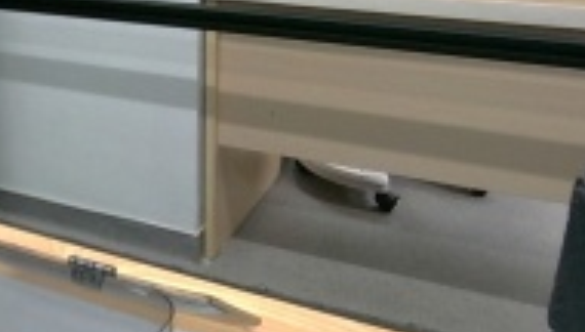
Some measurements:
Which is farther away in this picture, the point at (60, 146) or the point at (404, 201)?
The point at (404, 201), I'd say.
please estimate depth for the black crossbar at pixel (389, 35)
I'd estimate 1.07 m.
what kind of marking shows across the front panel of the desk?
a darker sideways band
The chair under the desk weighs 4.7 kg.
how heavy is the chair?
4.7 kg
distance from camera to the point at (124, 47)?
1.55 m from the camera.
Looking at this photo, is the point at (38, 170) farther from the camera than the point at (552, 112)? (yes/no)
Yes.
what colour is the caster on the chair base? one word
Black
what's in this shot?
An office area with a beige desk, a pale panel on the left, part of a chair base on grey flooring behind, and a light wood surface in the foreground.
